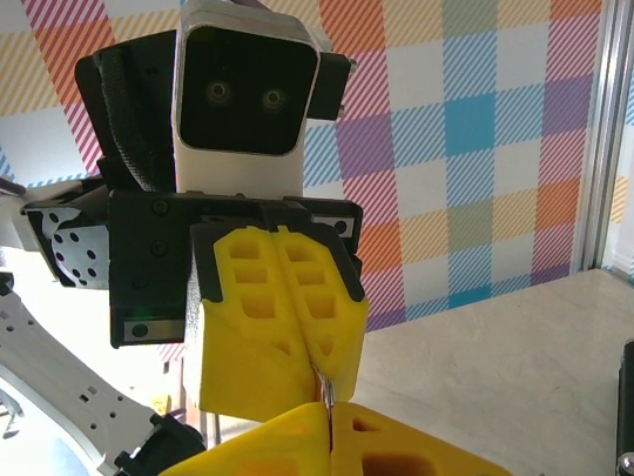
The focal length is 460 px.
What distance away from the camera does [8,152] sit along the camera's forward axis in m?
0.598

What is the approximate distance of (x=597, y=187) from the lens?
0.818 meters

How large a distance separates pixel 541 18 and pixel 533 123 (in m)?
0.157

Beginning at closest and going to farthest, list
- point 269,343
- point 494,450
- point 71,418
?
point 269,343, point 71,418, point 494,450

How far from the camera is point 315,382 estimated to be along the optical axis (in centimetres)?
11.5

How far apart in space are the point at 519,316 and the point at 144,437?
591 mm

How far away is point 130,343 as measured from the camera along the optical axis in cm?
18.3

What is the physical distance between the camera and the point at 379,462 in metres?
0.070

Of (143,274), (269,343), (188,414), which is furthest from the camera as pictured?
(188,414)

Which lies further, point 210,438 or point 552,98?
point 552,98

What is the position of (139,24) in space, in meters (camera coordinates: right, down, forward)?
(-0.219, -0.263, 0.579)

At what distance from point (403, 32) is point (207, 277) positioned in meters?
0.621

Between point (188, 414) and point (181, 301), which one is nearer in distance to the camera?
point (181, 301)

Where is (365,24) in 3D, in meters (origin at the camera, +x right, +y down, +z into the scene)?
(0.067, -0.291, 0.638)

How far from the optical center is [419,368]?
67.1 cm

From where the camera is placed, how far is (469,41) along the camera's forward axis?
0.681 meters

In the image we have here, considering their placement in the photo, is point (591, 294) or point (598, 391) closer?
point (598, 391)

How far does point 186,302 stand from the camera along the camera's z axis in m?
0.177

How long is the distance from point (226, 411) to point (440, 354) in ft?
2.033

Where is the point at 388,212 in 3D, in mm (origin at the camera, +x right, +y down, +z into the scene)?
(116, -42, 757)

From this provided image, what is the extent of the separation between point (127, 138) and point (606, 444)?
0.584 meters

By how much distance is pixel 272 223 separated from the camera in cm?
15.9

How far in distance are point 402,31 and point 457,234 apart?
0.347m
